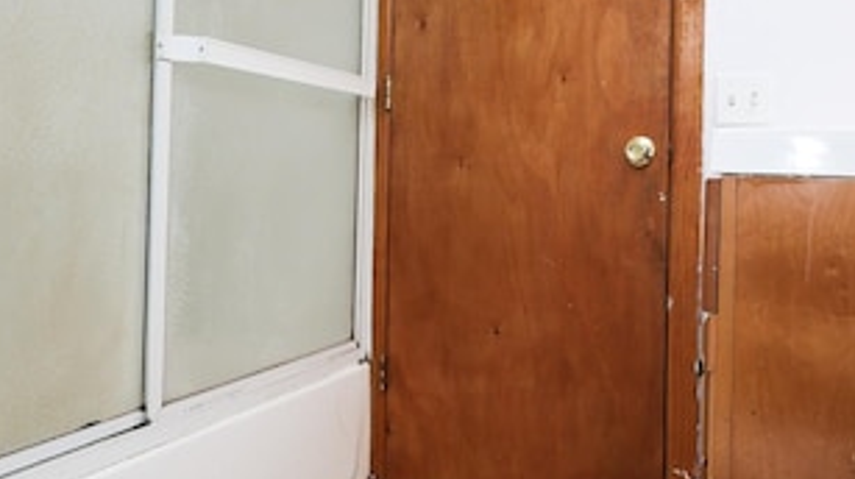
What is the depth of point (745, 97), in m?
1.499
